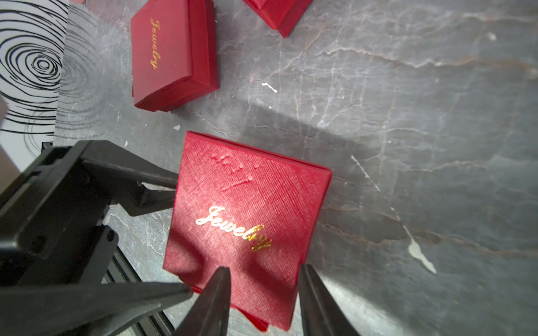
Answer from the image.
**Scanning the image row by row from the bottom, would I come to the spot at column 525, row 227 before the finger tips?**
No.

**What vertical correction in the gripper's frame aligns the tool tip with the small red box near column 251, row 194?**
Shift 31 millimeters up.

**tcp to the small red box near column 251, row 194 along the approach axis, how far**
Something like 21 millimeters.

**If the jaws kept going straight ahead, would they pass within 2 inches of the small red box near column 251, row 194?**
Yes

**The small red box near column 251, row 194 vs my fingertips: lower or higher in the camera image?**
The small red box near column 251, row 194 is higher in the camera image.

